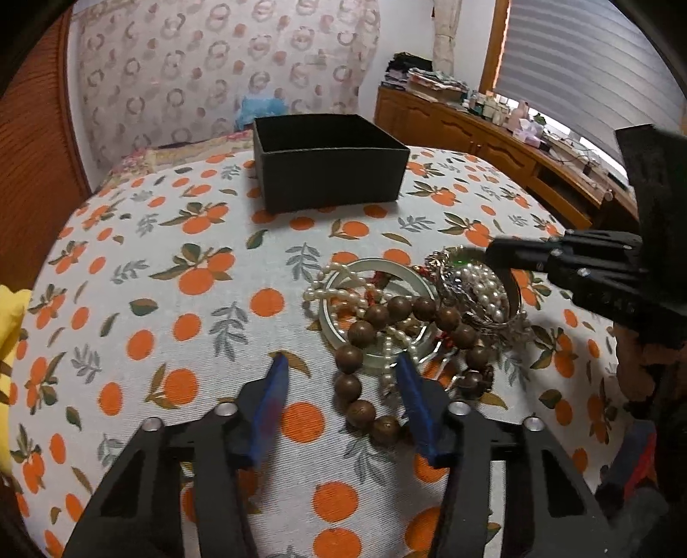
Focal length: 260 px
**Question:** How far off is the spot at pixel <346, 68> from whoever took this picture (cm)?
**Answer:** 150.7 cm.

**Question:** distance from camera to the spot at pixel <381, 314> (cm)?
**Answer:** 13.4 cm.

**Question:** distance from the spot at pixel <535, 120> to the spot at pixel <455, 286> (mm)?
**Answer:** 1715 mm.

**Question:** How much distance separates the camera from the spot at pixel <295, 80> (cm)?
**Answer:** 149.3 cm.

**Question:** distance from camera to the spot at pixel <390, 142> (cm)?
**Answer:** 22.5 cm.

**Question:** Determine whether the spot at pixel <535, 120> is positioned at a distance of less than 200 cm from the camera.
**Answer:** Yes.

